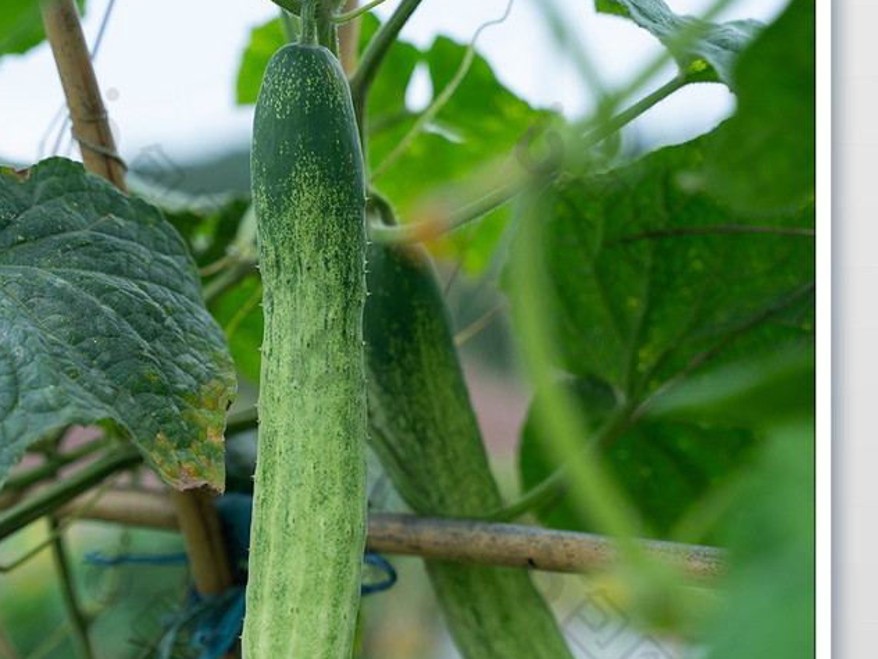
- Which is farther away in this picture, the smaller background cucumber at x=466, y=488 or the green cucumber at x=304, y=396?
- The smaller background cucumber.
